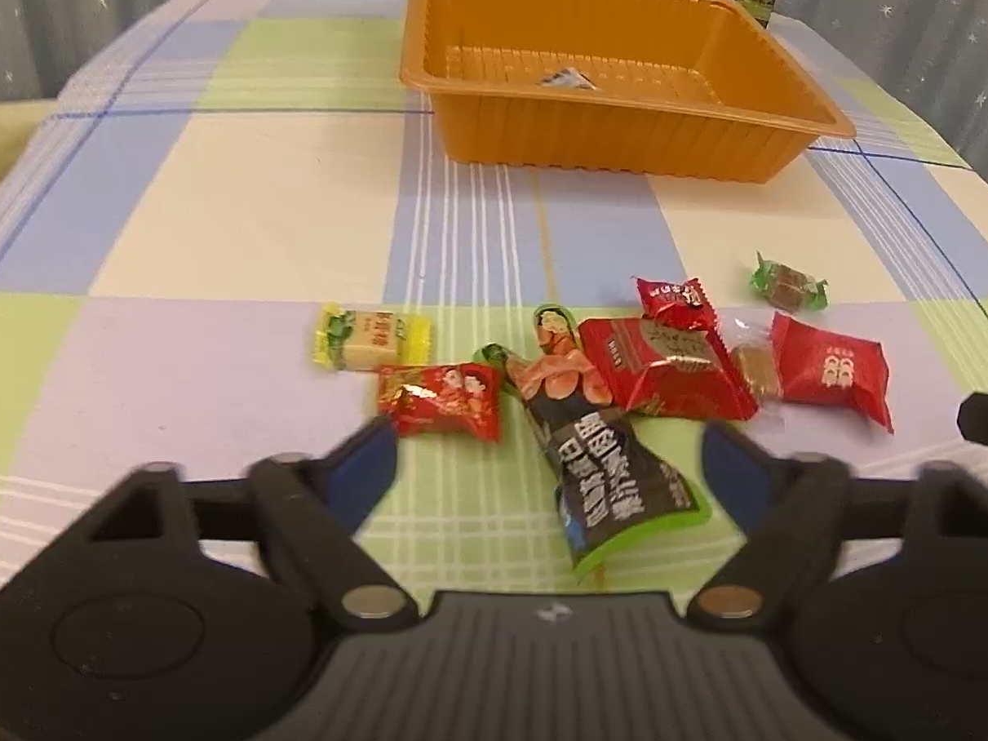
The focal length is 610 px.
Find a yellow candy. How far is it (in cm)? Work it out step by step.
Location: (374, 337)
Endpoints: (314, 335), (433, 348)
Size in the image = √((433 − 314)² + (348 − 335)²) = 120 px
True size ≈ 4.7 cm
Distance from the camera = focal length × true size ÷ size in the image = 610 × 4.7 ÷ 120 = 23.9 cm
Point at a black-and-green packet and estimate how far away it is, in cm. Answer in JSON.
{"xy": [611, 482], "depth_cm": 17.2}
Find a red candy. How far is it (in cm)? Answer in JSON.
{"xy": [444, 401], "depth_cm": 20.2}
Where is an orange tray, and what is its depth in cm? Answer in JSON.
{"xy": [627, 139], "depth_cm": 33.5}
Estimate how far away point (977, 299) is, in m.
0.337
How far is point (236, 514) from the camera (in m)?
0.080
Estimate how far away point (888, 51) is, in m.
0.874
